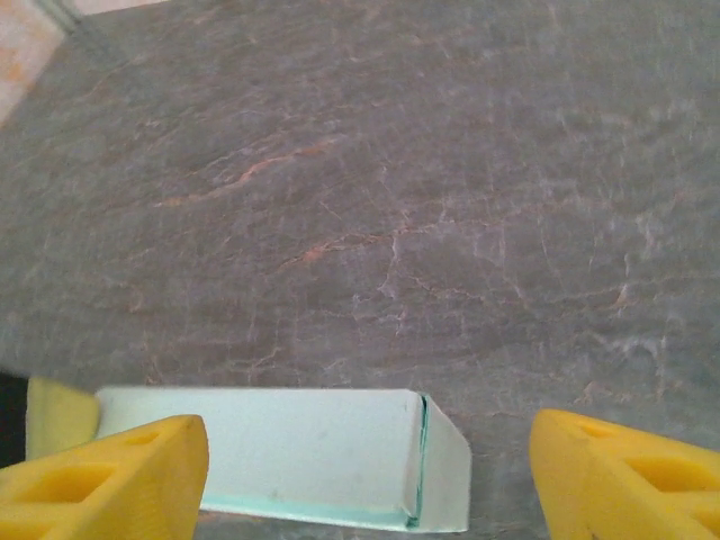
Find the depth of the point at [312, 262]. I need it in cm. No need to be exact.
31 centimetres

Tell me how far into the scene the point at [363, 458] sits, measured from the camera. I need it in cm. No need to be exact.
14 centimetres

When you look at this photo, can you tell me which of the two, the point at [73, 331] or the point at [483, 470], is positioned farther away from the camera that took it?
the point at [73, 331]

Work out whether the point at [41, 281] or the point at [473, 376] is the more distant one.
the point at [41, 281]

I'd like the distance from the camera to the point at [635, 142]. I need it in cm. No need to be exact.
27 centimetres

